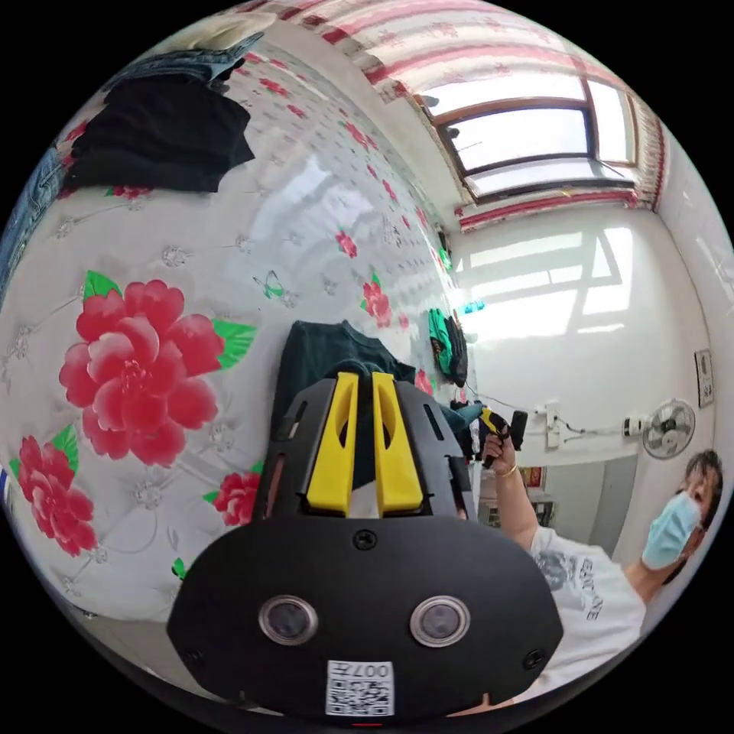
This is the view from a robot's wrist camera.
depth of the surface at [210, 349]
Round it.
22 centimeters.
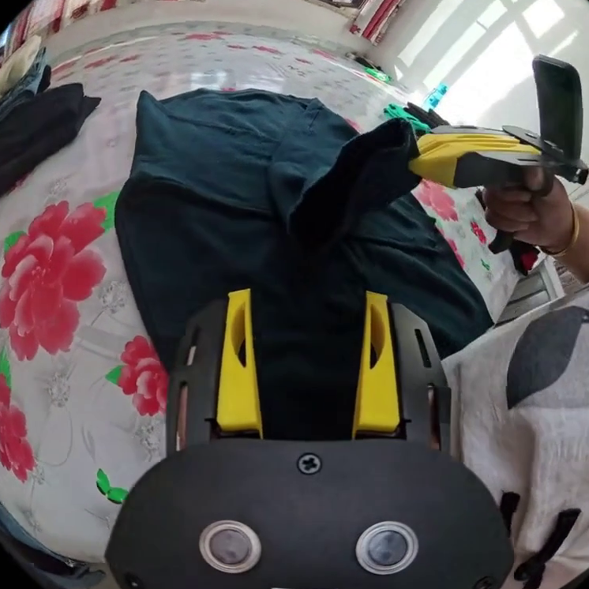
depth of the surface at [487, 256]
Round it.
45 centimeters.
